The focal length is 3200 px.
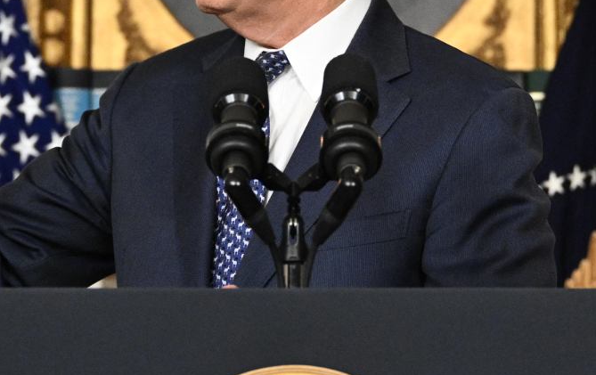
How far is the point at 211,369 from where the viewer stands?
8.25ft

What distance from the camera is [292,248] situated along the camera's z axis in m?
3.00

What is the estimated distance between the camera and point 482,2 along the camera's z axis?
31.6 feet

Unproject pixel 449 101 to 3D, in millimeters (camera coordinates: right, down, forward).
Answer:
(201, -115, 4256)

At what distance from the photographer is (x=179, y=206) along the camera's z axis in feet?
14.0

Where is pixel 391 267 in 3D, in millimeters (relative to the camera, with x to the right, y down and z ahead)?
(117, 100, 4006)

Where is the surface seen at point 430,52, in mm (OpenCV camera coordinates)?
(186, -190, 4489)

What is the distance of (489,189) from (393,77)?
29cm

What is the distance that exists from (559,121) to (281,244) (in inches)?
238

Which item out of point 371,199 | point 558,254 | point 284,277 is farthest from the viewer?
point 558,254

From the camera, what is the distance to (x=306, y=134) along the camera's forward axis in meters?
4.21

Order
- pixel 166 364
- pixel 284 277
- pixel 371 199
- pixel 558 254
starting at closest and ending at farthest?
pixel 166 364 < pixel 284 277 < pixel 371 199 < pixel 558 254

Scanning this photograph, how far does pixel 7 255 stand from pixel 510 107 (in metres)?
0.74

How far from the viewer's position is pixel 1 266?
14.5 ft

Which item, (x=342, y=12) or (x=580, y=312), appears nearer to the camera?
(x=580, y=312)

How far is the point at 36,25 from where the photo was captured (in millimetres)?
9539

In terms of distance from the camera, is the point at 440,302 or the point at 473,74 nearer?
the point at 440,302

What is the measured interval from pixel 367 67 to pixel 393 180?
0.98m

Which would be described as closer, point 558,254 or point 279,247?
point 279,247

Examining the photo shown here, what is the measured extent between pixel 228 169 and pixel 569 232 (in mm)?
6184

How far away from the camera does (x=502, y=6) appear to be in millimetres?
9646

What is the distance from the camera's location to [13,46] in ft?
30.5

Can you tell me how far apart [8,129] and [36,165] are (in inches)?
181
